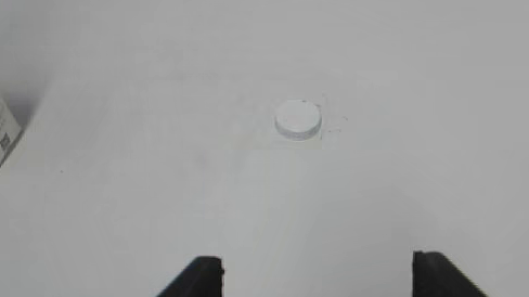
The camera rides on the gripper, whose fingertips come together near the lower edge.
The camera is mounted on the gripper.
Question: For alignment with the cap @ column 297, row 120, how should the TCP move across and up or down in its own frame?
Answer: left by 12 mm; down by 65 mm

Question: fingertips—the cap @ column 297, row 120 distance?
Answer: 336 mm

